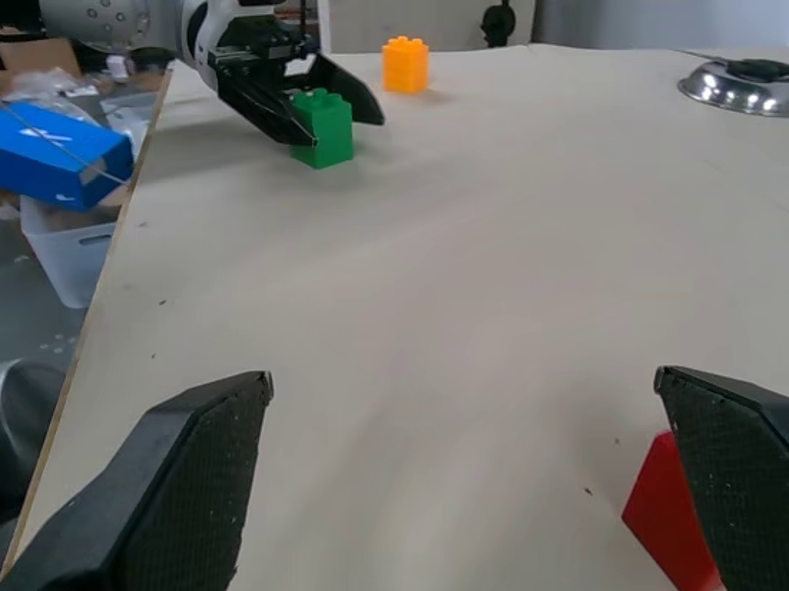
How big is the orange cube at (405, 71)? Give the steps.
Physical span ~ 5.4 cm
Edge pixels: (405, 36), (405, 92)
Span in the image = 92 - 36 = 56 px
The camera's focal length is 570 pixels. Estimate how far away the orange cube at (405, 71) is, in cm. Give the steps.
Depth = focal length * physical span / span in the image = 570 * 5.4 / 56 = 55.0 cm
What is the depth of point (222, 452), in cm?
7.9
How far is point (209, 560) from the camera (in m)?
0.073
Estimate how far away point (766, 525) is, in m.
0.071
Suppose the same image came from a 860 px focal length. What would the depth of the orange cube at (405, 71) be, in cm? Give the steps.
Depth = focal length * physical span / span in the image = 860 * 5.4 / 56 = 82.9 cm
